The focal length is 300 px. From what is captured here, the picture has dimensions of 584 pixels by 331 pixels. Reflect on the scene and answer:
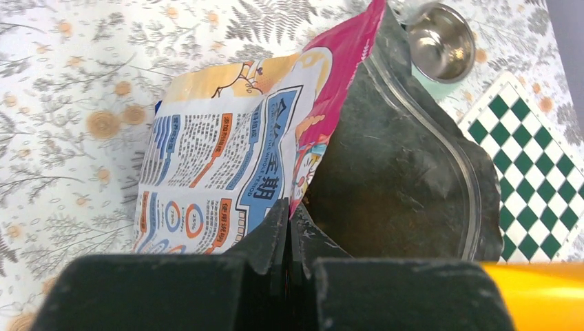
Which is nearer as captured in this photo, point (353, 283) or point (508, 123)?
point (353, 283)

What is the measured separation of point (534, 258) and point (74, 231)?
0.752 meters

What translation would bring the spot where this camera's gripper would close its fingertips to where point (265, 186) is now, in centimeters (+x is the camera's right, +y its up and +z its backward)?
(-1.3, 0.9, -1.3)

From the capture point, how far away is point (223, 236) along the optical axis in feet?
0.557

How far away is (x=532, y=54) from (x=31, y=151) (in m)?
0.868

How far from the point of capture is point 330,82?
0.488 ft

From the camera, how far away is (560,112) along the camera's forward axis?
59.6 centimetres

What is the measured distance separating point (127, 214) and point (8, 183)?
0.461 ft

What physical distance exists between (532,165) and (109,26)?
0.757 meters

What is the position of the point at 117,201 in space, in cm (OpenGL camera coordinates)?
(-23.2, -4.3, -38.8)

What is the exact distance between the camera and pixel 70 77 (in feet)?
1.270

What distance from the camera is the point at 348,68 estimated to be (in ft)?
0.468

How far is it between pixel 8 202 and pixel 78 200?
7.5cm

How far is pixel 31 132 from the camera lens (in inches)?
14.61

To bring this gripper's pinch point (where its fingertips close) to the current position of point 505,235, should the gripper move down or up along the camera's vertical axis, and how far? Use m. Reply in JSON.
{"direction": "down", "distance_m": 0.103}

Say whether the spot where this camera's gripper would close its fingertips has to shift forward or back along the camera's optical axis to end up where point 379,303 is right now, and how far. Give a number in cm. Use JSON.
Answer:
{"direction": "back", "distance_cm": 11.9}

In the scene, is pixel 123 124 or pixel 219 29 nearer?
pixel 123 124

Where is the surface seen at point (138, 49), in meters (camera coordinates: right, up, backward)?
(-0.218, 0.167, -0.411)

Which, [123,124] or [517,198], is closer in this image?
[123,124]

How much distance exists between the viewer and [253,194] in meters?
0.166

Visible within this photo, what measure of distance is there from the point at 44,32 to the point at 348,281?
0.521 metres

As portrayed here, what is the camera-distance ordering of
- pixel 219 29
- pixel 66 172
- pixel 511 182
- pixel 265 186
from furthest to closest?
1. pixel 511 182
2. pixel 219 29
3. pixel 66 172
4. pixel 265 186

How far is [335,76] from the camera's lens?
14.8cm

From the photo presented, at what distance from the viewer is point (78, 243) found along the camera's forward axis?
373 mm

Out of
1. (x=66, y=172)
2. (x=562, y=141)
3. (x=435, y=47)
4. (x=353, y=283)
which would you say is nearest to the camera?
(x=353, y=283)

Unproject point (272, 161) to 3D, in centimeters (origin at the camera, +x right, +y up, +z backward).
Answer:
(-1.2, 0.4, -16.5)

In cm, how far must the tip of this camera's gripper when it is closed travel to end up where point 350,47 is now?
8.6
